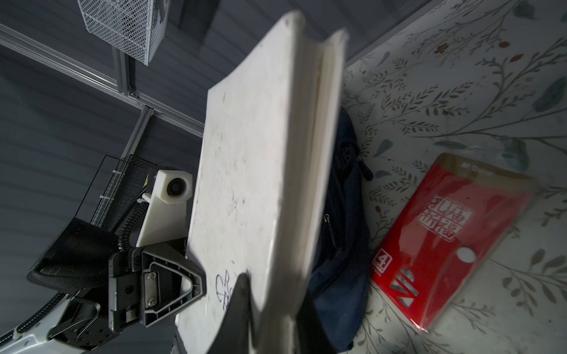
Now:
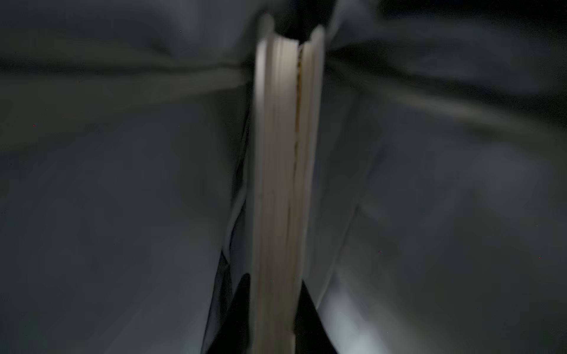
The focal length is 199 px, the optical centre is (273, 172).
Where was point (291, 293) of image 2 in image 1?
on the gripper
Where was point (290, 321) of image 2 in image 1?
on the gripper
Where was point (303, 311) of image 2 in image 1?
on the gripper
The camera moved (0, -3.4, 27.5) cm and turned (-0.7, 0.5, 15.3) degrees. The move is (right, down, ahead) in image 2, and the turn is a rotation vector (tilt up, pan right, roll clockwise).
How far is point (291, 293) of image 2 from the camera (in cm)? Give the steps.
Same point in image 1: it moves with the camera, so can't triangulate
Estimated depth: about 8.0 cm
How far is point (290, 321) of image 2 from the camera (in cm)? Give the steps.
Same point in image 1: it moves with the camera, so can't triangulate
Estimated depth: about 7.8 cm
